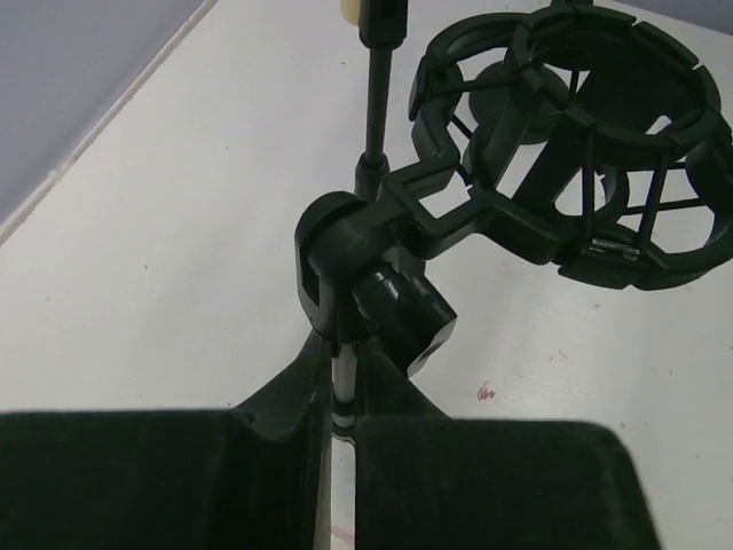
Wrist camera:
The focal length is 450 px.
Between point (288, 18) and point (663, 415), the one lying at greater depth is point (288, 18).
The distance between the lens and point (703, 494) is 35.7 cm.
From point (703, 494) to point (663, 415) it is 6.3 cm.
